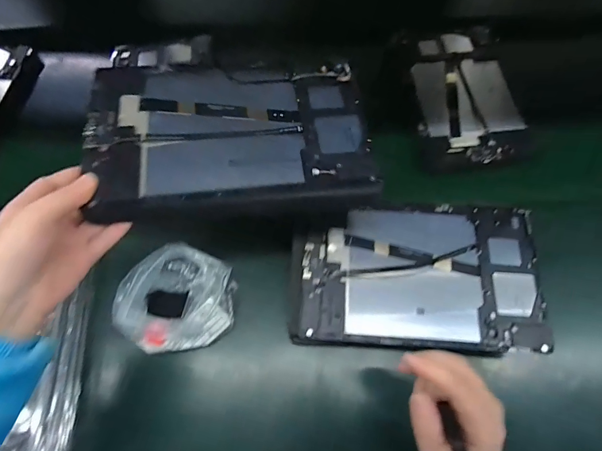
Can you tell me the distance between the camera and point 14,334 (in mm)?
241

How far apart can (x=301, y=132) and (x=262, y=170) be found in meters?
0.053

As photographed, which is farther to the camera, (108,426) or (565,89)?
(565,89)

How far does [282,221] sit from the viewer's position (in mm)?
410

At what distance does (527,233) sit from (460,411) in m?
0.231

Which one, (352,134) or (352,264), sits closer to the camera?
(352,134)

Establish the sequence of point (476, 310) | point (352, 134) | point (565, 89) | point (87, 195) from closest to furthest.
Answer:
point (87, 195) < point (352, 134) < point (476, 310) < point (565, 89)

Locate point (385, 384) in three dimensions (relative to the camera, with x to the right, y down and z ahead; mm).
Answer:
(85, 161, 374)

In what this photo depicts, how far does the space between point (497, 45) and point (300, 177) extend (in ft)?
1.448

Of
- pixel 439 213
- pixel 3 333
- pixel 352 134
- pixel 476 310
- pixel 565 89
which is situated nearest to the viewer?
pixel 3 333

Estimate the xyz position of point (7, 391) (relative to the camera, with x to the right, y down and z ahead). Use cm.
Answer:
(-17.8, 10.1, 22.5)

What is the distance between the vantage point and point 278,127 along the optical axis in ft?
1.092

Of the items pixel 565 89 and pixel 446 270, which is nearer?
pixel 446 270

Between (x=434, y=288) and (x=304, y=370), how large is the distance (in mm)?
163

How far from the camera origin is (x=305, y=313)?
0.367m

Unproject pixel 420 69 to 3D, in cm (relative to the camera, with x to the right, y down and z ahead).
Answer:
(17.2, -22.6, 53.5)

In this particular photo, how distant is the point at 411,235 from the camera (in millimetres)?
395

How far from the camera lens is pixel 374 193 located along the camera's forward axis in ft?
1.025

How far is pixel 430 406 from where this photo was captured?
0.839ft

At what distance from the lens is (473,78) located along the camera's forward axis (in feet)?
1.768

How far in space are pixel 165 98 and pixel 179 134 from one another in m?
0.046

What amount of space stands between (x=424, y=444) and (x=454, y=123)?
1.299 feet

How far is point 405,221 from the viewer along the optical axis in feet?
1.322
